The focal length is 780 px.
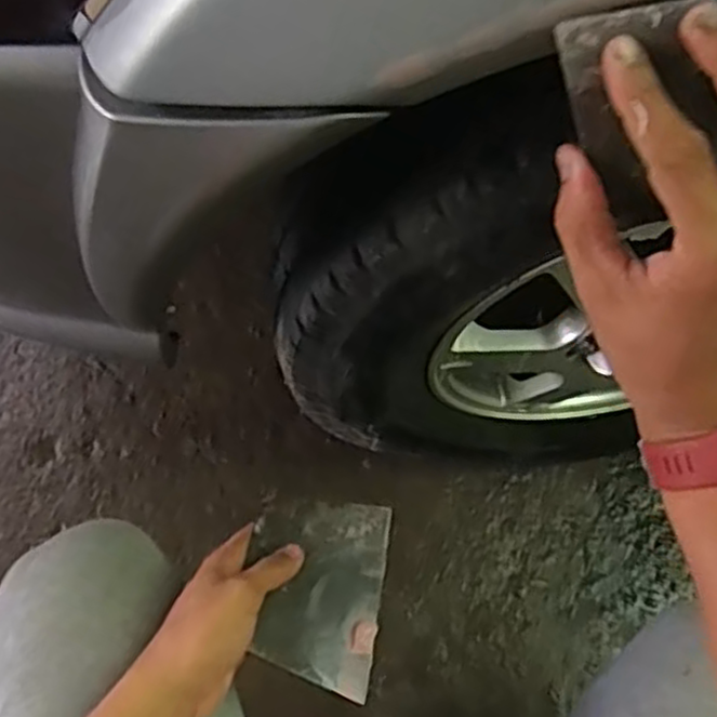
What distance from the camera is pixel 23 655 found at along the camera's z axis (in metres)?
0.514

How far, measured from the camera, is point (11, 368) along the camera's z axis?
1002mm

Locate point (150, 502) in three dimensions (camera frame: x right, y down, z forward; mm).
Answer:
(-249, 171, 933)

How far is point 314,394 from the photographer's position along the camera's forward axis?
682 mm

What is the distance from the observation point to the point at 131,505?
0.929 m

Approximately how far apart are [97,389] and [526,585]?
0.567 meters

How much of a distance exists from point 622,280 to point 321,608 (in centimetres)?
33.0

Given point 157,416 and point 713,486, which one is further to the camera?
point 157,416

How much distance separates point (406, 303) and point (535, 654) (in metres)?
0.499

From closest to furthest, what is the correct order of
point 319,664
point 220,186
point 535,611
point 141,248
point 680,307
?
point 680,307, point 220,186, point 141,248, point 319,664, point 535,611

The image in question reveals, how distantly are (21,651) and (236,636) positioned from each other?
14.7cm

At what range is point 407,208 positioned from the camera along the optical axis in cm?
47.6

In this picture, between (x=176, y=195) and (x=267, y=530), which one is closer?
(x=176, y=195)

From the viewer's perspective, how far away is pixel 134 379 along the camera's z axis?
38.81 inches

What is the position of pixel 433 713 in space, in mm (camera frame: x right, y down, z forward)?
(77, 368, 838)

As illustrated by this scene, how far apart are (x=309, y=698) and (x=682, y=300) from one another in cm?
67.1

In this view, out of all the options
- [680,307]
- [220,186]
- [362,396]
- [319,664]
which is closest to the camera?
[680,307]

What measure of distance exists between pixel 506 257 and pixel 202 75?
0.770ft

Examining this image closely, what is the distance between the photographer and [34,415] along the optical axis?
0.973m

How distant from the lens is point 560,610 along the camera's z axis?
88.4 cm

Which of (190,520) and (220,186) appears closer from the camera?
(220,186)

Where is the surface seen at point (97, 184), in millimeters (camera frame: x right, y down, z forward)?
(-140, -94, 409)

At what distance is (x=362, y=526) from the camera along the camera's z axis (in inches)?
23.76
